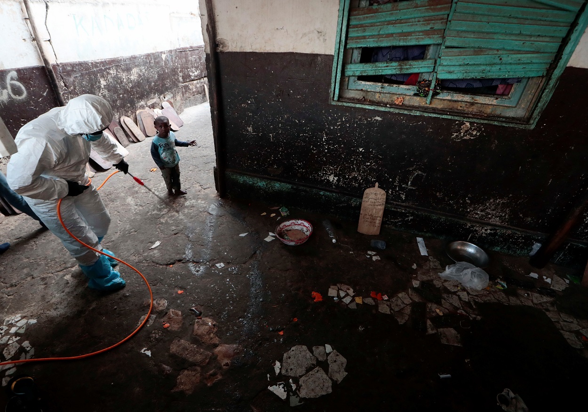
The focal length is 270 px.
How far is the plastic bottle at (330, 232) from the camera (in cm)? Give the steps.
Edges: (324, 219), (336, 242)
True size ≈ 37.7 cm
Size in the image = √((336 − 324)² + (242 − 219)²) = 26 px
Depth = focal length × true size ÷ size in the image = 270 × 37.7 ÷ 26 = 391.5 cm
